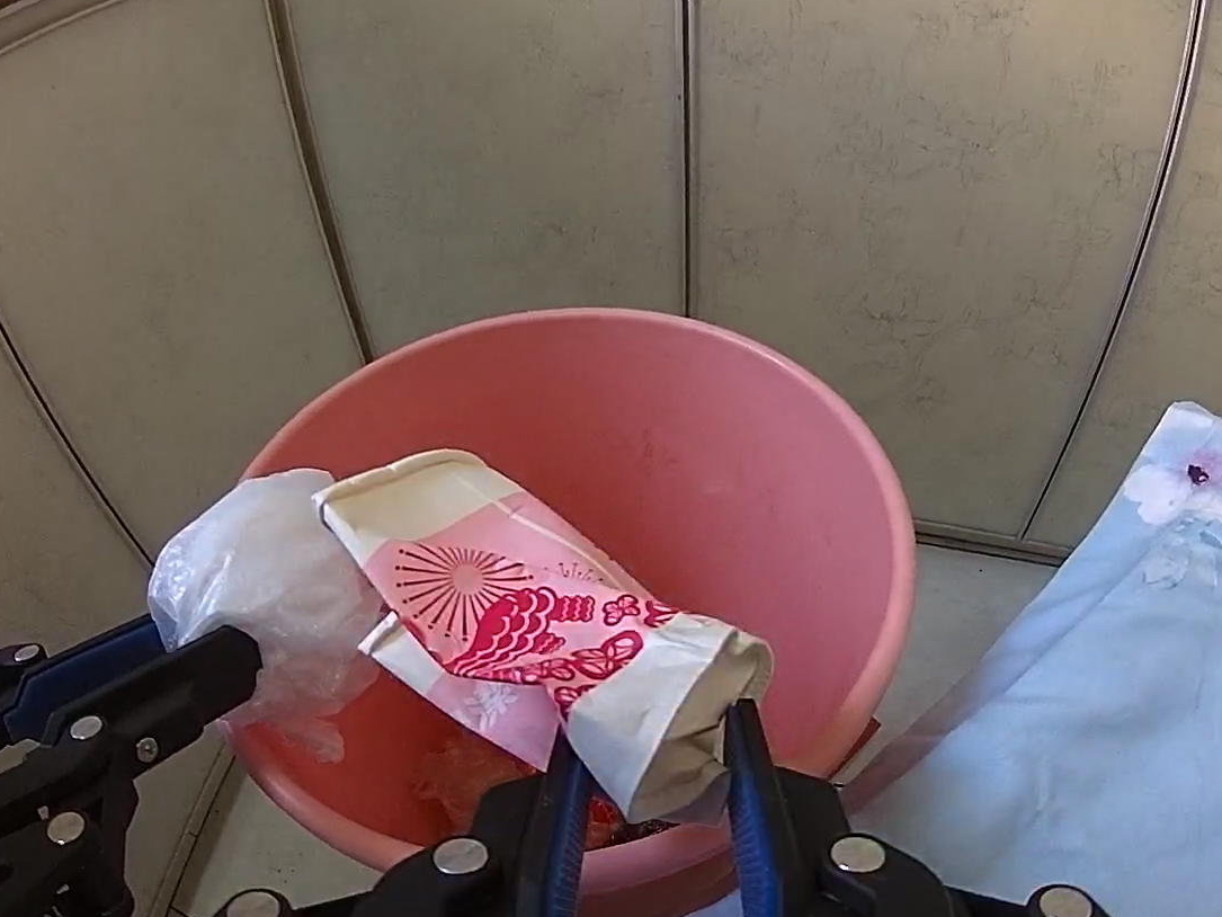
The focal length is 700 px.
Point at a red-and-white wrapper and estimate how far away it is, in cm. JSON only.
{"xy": [518, 629], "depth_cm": 11.5}
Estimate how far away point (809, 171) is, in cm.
48.9
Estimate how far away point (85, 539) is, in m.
0.399
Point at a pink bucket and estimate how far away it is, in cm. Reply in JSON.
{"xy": [687, 446], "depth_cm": 29.9}
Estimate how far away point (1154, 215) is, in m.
0.415
